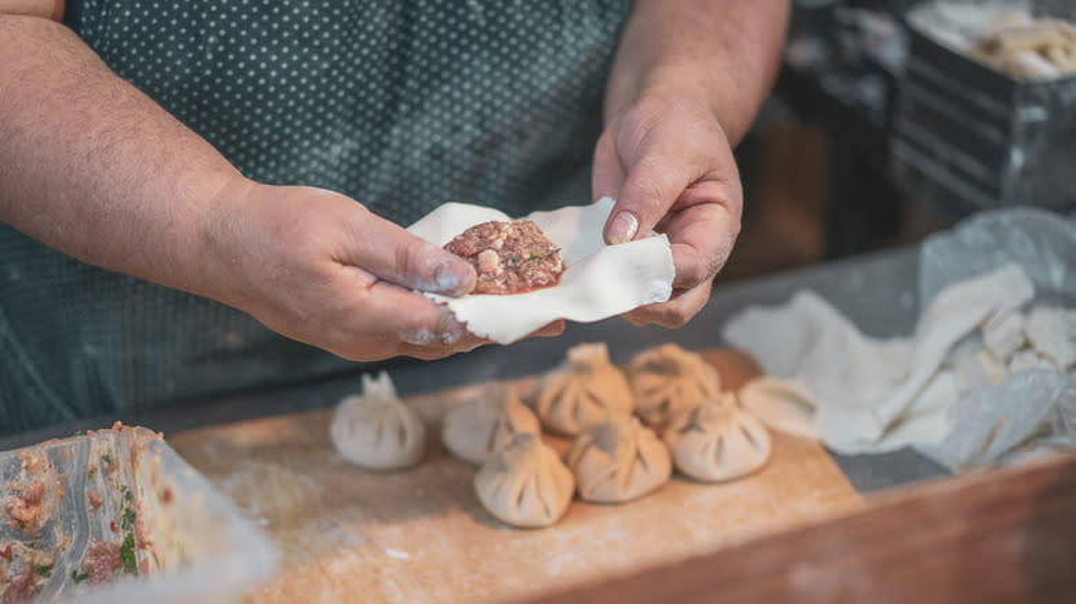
Operator: Camera distance of the uncooked dumpling @ (718, 440)?
Robot: 77.1 centimetres.
Operator: Please tell me the depth of the ground meat @ (509, 257) as seen from the camera.
Robot: 67.5 centimetres.
Operator: How far away from the viewer does the surface at (366, 145) sit?
Robot: 80.5 centimetres.
Operator: Find the depth of the rolled dough sheet @ (578, 283).
Robot: 66.2 centimetres.
Operator: From this vantage point, how far off is the surface at (364, 11)?
Robot: 75.9 centimetres.
